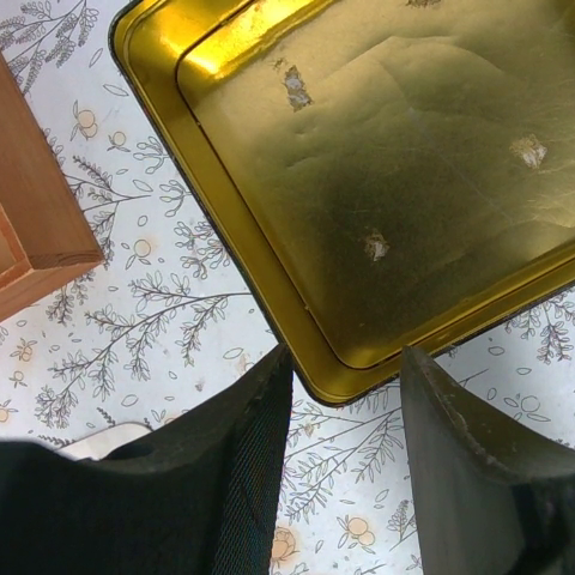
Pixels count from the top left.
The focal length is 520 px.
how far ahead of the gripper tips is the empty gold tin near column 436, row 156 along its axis The approach-axis offset between the TCP and the empty gold tin near column 436, row 156 is 0.106 m.
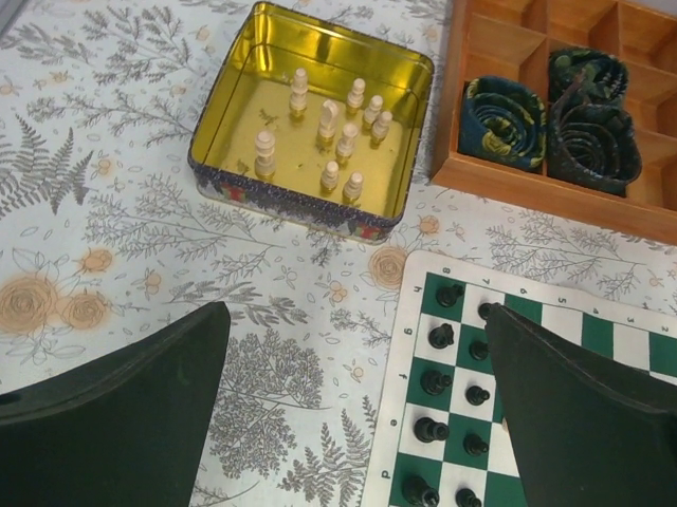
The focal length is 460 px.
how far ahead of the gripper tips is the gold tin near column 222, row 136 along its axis The approach-axis offset between the TCP and the gold tin is 0.253 m.
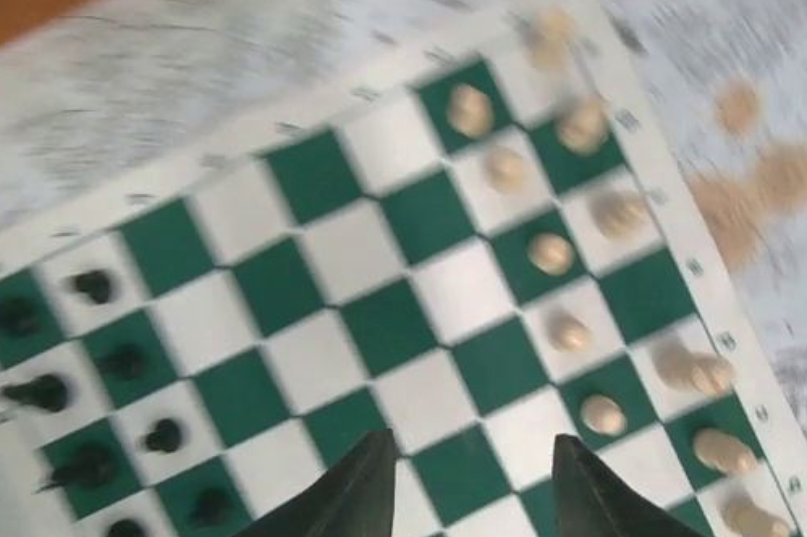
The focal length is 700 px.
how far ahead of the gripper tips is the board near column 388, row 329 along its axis The approach-axis offset between the TCP and the board near column 388, row 329 is 0.129 m.
